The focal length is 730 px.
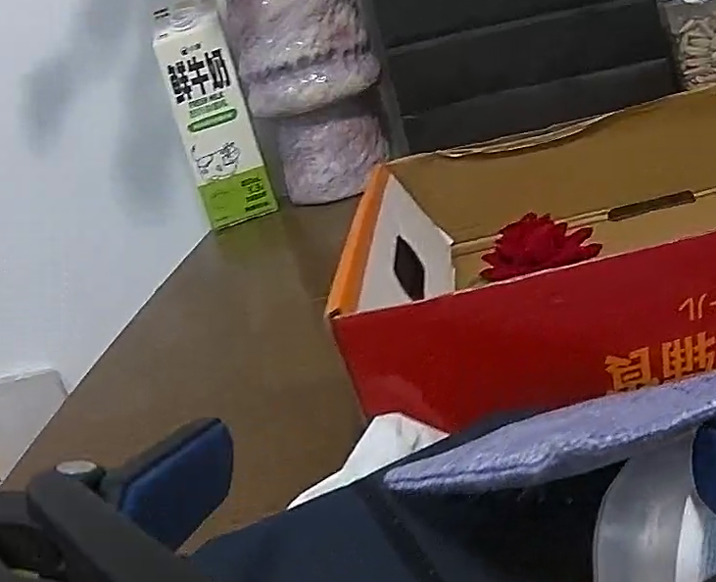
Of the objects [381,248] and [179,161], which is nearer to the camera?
[381,248]

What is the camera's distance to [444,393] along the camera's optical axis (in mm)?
257

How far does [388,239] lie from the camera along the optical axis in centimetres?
36.5

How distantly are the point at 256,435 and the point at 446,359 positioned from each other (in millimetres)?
135

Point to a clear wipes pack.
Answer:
(651, 533)

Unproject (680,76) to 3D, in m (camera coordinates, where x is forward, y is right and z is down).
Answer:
(0.631, 0.305, -0.204)

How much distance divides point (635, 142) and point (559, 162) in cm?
5.1

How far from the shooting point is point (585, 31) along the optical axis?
24.31 inches

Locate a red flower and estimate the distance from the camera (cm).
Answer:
(539, 246), 37.3 cm

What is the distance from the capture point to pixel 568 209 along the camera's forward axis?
1.507ft

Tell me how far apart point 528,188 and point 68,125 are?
2.067 feet

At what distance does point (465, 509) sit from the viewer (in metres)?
0.20

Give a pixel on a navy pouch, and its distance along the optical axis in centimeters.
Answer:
(362,557), 19.7 centimeters

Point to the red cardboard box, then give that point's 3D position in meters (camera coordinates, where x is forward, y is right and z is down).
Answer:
(666, 317), at (0.236, 0.105, 0.010)

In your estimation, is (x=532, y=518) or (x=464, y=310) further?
(x=464, y=310)

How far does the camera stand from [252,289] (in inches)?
21.75

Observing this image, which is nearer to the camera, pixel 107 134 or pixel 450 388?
pixel 450 388

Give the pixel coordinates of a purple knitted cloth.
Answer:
(627, 411)

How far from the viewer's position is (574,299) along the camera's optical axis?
23.6 centimetres

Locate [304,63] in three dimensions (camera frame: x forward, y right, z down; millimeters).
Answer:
(658, -53, -210)

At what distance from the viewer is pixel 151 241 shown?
89.3 centimetres

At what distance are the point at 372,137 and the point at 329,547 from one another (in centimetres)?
55.8
